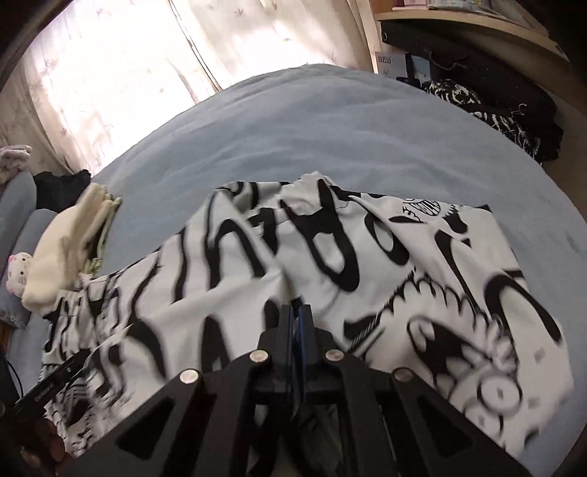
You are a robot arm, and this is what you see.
Seen from the camera, the spot at pixel (400, 93) lies at a depth of 37.8 centimeters.
The spot at pixel (214, 68) and the spot at pixel (179, 122) are 42.2 centimeters apart.
The estimated depth of the spot at pixel (179, 122) from the camera is 70.2 centimeters.
Compared with the spot at pixel (148, 177), the spot at pixel (214, 68) is farther from the lens by 37.0 centimeters.
Comparing how far the spot at pixel (115, 214) and the spot at pixel (203, 68) are from the camera, the nearer is the spot at pixel (115, 214).
The estimated depth of the spot at pixel (282, 147) from the camera is 31.4 centimeters.
